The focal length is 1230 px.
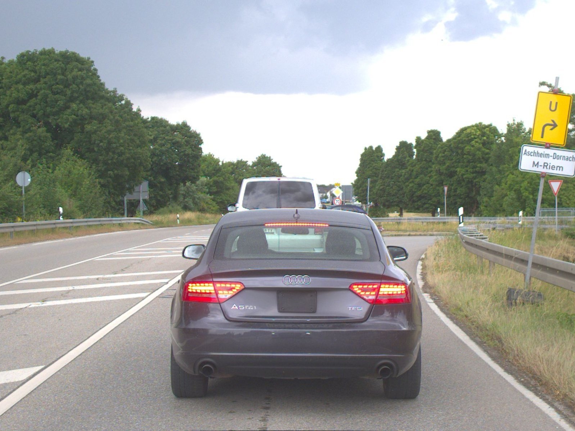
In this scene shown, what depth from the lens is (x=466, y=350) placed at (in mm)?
12121

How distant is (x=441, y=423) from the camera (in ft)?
27.0

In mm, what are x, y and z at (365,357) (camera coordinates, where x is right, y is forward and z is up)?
(500, 7913, -907)

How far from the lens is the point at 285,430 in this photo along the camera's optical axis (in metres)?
7.96

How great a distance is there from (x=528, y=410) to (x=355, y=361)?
1599 mm

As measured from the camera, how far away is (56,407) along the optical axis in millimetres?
8762

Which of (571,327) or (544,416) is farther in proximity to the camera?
(571,327)

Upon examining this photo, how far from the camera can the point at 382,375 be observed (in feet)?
26.2

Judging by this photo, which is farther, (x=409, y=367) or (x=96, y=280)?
(x=96, y=280)

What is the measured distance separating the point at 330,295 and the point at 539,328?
4.83 meters

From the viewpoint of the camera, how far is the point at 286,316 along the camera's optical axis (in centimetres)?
821

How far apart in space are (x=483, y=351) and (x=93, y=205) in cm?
5902

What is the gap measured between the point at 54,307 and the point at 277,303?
933 cm

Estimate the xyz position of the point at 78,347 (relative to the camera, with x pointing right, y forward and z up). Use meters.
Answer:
(-2.09, 12.29, -1.31)

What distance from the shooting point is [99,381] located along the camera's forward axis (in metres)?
10.1

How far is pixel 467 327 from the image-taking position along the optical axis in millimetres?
14469

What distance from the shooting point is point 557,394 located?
30.5ft

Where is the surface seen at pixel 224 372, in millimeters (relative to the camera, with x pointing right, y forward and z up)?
(-416, 8075, -1024)

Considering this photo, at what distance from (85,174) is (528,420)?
206 feet

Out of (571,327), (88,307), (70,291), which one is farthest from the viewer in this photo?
(70,291)

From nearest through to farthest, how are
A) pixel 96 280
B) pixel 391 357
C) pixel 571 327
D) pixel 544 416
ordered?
1. pixel 391 357
2. pixel 544 416
3. pixel 571 327
4. pixel 96 280

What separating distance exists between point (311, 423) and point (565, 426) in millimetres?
1688

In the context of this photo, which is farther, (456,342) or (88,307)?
(88,307)
